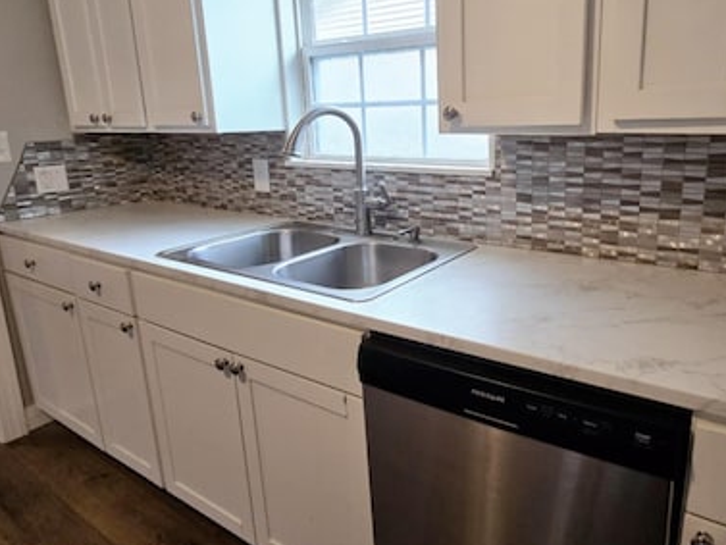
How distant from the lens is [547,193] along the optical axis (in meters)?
1.40

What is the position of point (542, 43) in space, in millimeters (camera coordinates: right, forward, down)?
(389, 1025, -496)

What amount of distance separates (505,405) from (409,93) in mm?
1223

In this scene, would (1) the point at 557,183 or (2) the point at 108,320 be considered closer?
(1) the point at 557,183

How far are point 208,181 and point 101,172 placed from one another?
560 mm

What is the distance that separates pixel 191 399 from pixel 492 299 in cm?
101

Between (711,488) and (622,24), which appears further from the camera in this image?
(622,24)

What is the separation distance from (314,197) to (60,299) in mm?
999

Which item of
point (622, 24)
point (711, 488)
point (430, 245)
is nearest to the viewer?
point (711, 488)

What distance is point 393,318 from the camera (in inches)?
43.0

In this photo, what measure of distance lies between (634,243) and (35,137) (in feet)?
8.07

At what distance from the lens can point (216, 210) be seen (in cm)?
246

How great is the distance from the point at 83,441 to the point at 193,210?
108 cm

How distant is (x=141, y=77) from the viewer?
2.10 m

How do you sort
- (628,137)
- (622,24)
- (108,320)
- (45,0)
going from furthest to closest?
1. (45,0)
2. (108,320)
3. (628,137)
4. (622,24)

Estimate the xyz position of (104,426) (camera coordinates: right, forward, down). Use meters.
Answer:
(-0.93, 2.20, 0.56)

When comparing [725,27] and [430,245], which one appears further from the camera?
[430,245]

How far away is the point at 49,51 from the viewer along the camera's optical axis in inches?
96.0

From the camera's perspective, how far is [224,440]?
1.64 m

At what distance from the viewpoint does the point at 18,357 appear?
257 centimetres

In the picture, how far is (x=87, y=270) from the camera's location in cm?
195

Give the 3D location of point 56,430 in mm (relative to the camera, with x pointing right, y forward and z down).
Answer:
(-1308, 2636, 681)

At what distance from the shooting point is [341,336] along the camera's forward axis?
120 cm
